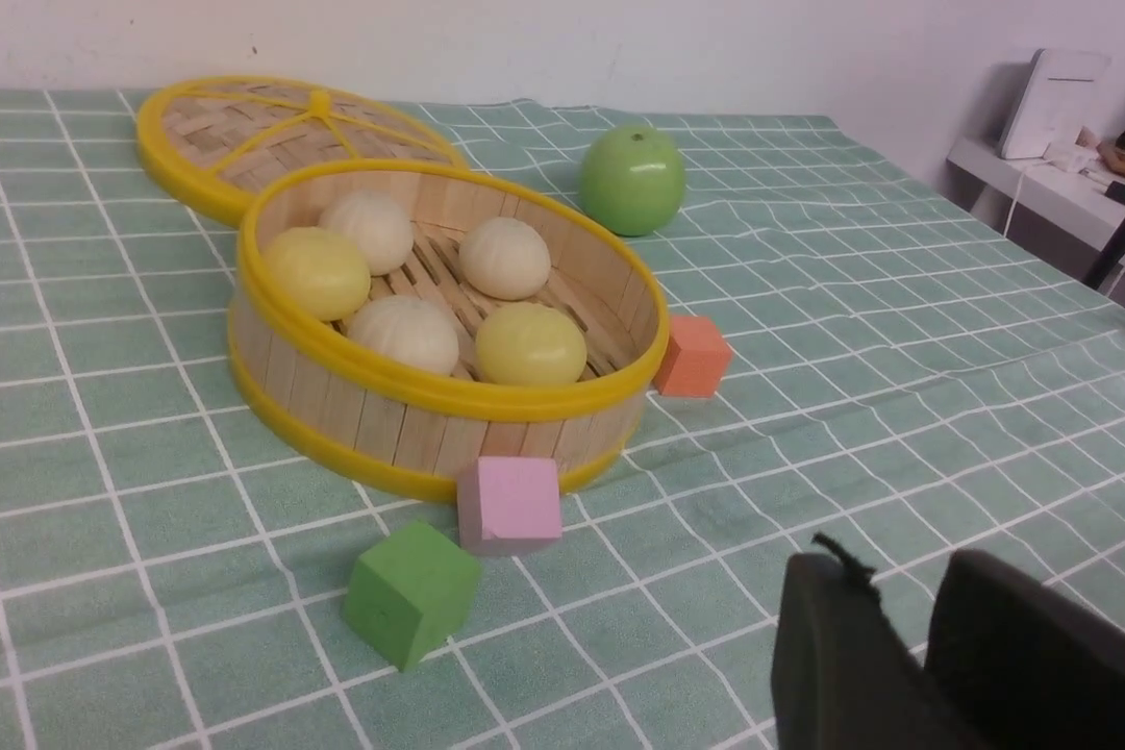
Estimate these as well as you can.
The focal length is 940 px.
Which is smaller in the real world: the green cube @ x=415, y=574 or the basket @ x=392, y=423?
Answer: The green cube
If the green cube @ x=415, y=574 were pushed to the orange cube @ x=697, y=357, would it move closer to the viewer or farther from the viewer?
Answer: Farther
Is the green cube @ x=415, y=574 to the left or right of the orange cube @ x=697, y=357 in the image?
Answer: Left
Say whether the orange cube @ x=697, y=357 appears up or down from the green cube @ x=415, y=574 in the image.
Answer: Up
